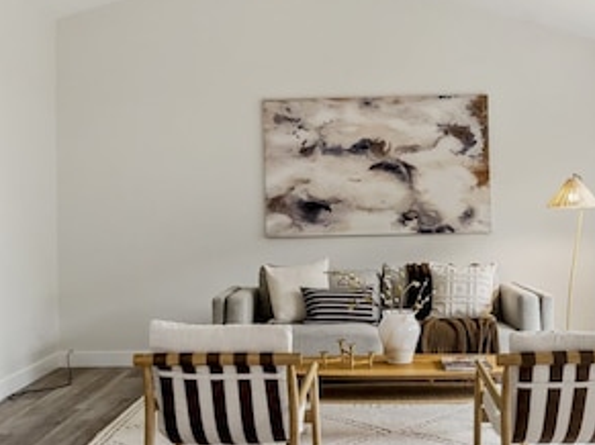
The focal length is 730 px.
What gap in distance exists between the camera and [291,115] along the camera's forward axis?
20.1 ft

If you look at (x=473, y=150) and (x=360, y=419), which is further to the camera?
(x=473, y=150)

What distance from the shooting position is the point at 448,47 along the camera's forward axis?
6.03 m

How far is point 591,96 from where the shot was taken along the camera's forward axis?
5938 mm

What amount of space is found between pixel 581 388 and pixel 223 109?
4.16 metres

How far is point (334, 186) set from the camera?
611 centimetres

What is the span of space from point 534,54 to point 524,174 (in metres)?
1.03

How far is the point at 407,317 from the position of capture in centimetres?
442

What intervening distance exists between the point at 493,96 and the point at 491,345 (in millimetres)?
2181

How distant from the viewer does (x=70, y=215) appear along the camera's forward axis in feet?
20.8

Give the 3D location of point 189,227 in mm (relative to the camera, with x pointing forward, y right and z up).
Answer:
(6239, -908, -33)

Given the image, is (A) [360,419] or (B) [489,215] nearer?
(A) [360,419]

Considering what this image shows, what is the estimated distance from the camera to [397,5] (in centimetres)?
605

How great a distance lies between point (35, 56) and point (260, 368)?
4146 mm

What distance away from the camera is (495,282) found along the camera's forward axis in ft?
19.2

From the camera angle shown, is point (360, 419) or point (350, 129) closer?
point (360, 419)

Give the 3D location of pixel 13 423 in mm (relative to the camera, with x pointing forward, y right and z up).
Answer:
(4742, -1766, -1248)

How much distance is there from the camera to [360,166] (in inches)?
239

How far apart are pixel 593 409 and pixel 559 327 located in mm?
3236

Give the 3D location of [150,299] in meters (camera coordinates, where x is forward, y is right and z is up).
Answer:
(6.30, -1.24, -0.64)

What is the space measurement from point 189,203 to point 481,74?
2.71 metres
